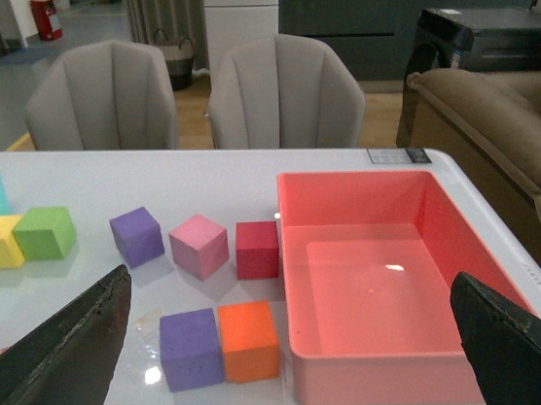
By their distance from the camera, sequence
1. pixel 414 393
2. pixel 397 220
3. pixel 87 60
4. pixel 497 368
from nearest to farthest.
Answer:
pixel 497 368
pixel 414 393
pixel 397 220
pixel 87 60

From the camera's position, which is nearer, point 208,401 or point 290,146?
point 208,401

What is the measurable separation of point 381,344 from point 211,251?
0.845 feet

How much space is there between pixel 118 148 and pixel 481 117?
120.7 centimetres

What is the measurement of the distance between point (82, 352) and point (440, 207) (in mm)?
583

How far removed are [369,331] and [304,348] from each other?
0.088 meters

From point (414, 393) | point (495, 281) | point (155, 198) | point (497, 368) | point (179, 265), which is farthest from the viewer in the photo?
point (155, 198)

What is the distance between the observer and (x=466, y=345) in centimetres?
9.5

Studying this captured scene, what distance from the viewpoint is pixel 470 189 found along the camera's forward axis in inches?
30.62

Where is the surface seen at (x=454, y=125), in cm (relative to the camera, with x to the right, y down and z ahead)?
(67.1, -28.1, 141.8)

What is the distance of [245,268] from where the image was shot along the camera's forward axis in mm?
559

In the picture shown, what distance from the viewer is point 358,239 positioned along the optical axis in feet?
2.108

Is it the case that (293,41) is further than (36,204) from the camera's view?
Yes

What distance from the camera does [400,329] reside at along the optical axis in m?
0.496

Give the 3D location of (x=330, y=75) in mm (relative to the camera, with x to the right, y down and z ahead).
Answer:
(188, -401, 1214)

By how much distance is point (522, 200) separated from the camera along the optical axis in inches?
41.45

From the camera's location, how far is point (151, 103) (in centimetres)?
119.3

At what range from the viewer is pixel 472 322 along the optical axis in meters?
0.092

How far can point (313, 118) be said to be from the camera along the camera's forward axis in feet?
4.210

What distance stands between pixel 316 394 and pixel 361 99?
0.970 meters

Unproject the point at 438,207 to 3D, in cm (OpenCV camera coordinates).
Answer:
(25.1, 0.7, 58.5)

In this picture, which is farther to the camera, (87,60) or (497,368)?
(87,60)

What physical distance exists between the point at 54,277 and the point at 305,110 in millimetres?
923
